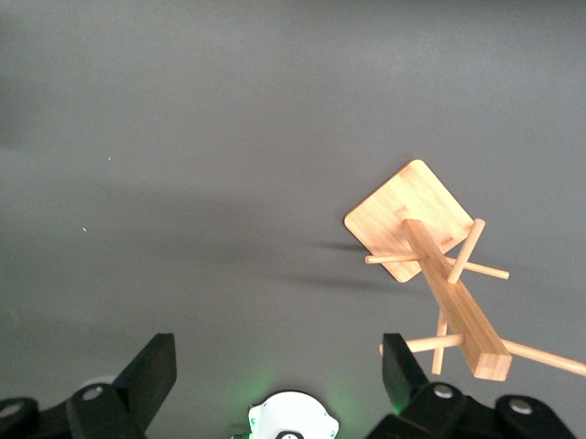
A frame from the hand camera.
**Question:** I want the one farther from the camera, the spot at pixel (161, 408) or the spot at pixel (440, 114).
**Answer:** The spot at pixel (161, 408).

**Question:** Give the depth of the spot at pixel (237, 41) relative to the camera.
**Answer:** The depth is 0.54 metres.

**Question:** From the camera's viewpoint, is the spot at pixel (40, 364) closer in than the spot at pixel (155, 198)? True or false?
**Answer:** False

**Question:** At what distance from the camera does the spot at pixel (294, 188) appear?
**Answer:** Depth: 0.60 metres.

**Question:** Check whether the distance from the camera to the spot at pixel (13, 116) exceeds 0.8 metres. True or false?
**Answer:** False

